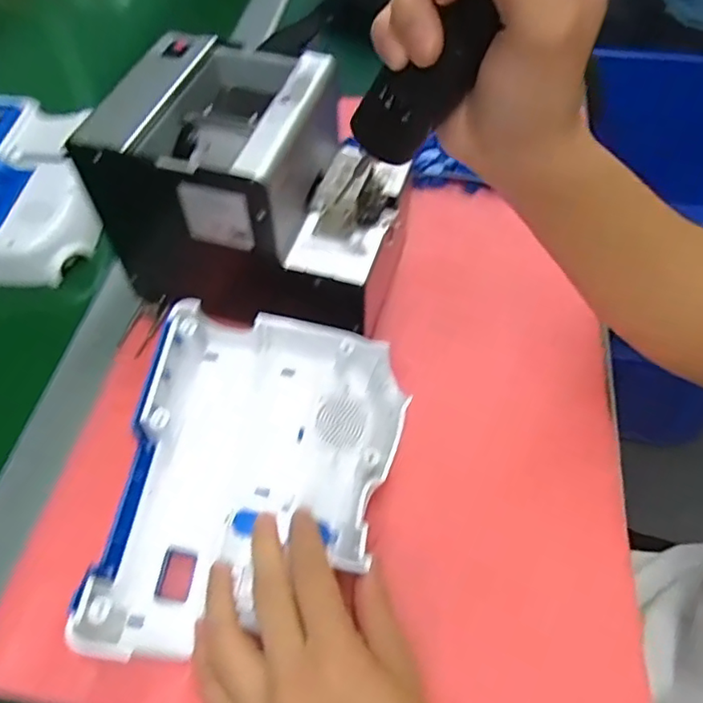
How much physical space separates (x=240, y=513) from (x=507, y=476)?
0.576 feet

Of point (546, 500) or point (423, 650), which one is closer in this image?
point (423, 650)

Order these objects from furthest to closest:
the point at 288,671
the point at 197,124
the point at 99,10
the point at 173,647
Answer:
the point at 99,10 → the point at 197,124 → the point at 173,647 → the point at 288,671

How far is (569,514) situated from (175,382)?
0.262 meters

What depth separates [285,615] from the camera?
26.8 centimetres

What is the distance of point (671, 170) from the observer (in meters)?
1.135

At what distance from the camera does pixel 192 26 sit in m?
2.277

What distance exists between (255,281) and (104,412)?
147 millimetres

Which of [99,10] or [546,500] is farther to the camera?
[99,10]

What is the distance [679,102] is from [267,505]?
106.6 cm

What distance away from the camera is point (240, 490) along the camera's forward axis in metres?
0.335

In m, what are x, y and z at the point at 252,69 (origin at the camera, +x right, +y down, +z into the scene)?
(-0.066, -0.189, 0.387)

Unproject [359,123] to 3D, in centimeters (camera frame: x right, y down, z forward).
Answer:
(0.4, -10.2, 25.7)

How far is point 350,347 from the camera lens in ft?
1.118

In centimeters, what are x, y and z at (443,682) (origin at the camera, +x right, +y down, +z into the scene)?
(5.0, 17.9, 31.3)

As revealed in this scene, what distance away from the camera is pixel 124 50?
1690mm

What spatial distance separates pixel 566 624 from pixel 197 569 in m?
0.211

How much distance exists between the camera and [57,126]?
53.2 cm

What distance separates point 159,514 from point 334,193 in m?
0.218

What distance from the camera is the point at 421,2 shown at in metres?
0.205

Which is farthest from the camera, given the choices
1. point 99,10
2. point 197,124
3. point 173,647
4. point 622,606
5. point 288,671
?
point 99,10

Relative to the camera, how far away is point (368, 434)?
34.3 cm

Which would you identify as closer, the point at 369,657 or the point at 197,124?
the point at 369,657
